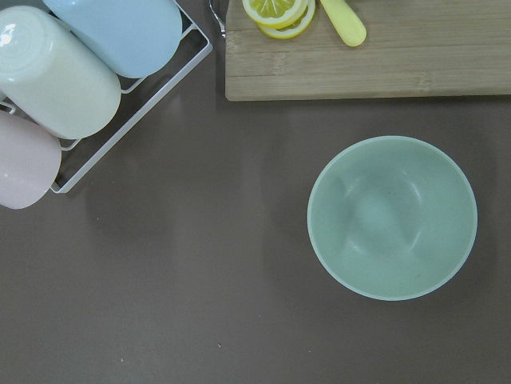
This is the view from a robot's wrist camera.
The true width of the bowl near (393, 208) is 13.6 cm.
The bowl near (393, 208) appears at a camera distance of 36.0 cm.
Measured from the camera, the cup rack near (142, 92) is 39.4 cm away.
